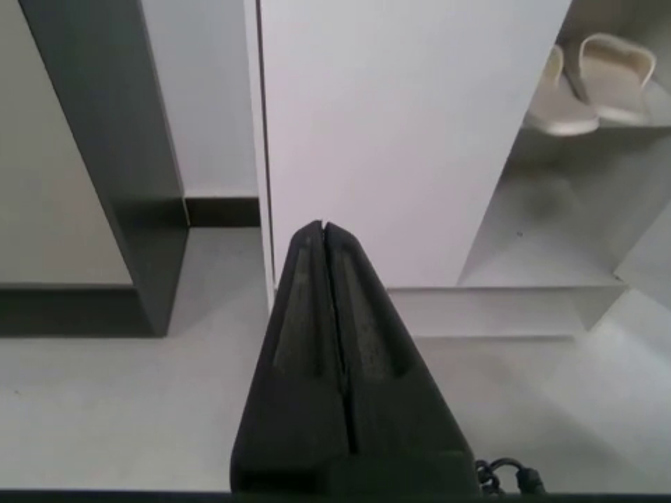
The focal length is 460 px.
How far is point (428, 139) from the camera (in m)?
0.428
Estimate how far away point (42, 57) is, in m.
0.380
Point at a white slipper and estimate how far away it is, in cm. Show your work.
Position in the image: (610, 69)
Edges: (567, 74), (648, 82)
Size in the image = √((648 - 567)² + (82 - 74)²) = 81 px
Physical size ≈ 8.9 cm
Distance = focal length · physical size / size in the image = 460 · 8.9 / 81 = 50.5 cm
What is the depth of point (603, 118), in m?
0.459
